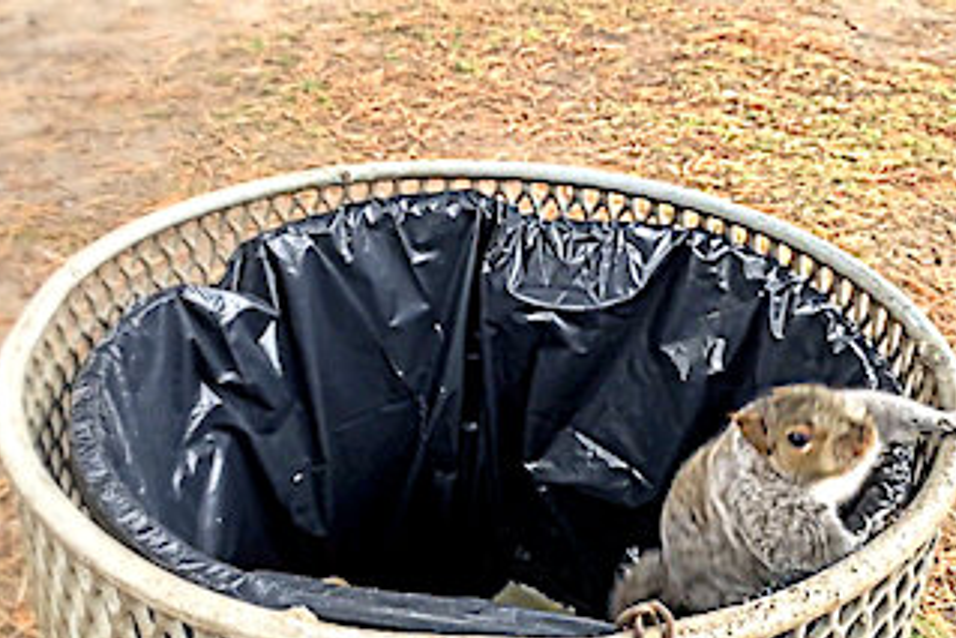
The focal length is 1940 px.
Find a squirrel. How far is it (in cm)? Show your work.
Location: (774, 495)
Opposite edges: (612, 612), (909, 399)
Apparent size = √((909 − 612)² + (612 − 399)²) = 365 px
Real size ≈ 21.3 cm
Depth = focal length × real size / apparent size = 1940 × 21.3 / 365 = 113.2 cm
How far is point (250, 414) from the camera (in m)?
1.343
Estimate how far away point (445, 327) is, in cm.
143.9
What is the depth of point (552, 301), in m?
1.400
